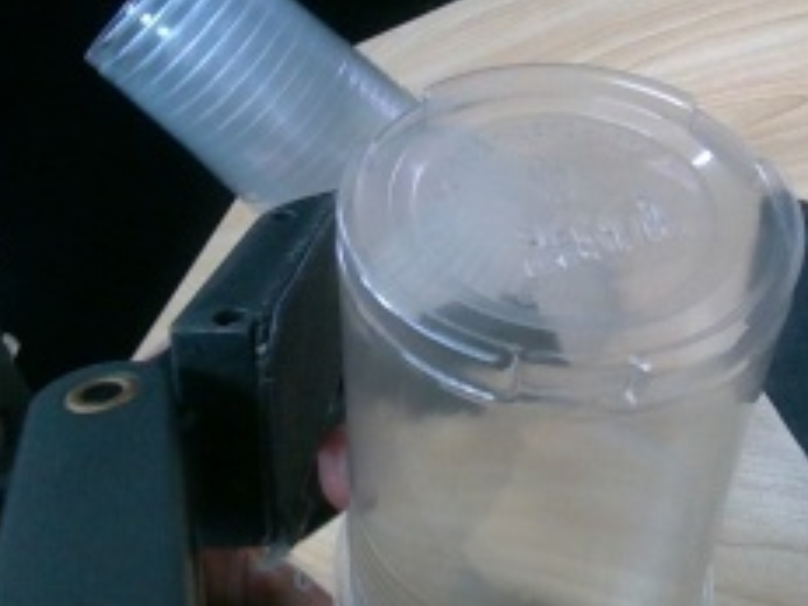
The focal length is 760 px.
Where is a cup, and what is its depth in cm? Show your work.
Pixel: (571, 236)
Opposite edges: (344, 352), (771, 352)
Size in the image = 771 - 344 = 427 px
Real size ~ 4.7 cm
Distance = focal length * real size / size in the image = 760 * 4.7 / 427 = 8.4 cm
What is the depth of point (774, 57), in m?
0.31
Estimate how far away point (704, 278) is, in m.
0.08
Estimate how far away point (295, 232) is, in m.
0.09
